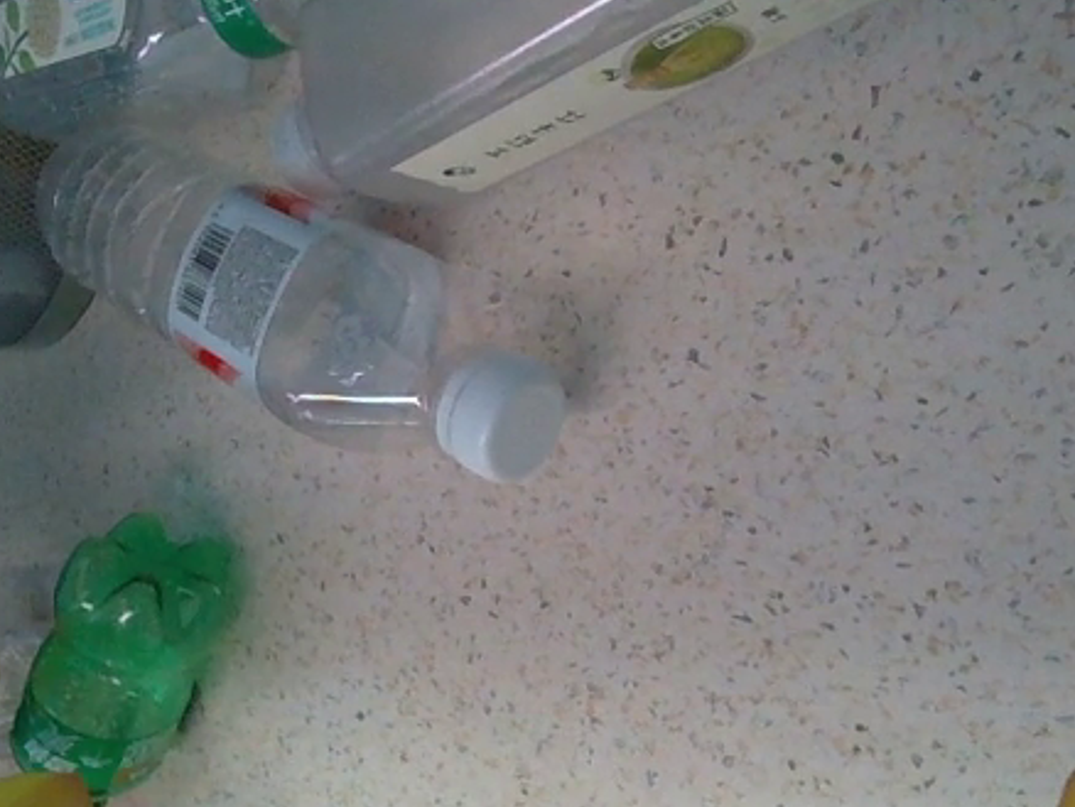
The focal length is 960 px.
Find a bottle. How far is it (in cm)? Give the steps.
Pixel: (305, 307)
Opposite edges: (260, 397), (337, 222)
Span in pixels = √((337 - 260)² + (397 - 222)²) = 191 px
Real span ≈ 5.2 cm
Distance from the camera = focal length × real span / span in pixels = 960 × 5.2 / 191 = 26.1 cm
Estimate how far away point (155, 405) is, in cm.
41.5
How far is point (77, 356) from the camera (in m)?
0.457
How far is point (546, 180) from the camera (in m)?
0.277
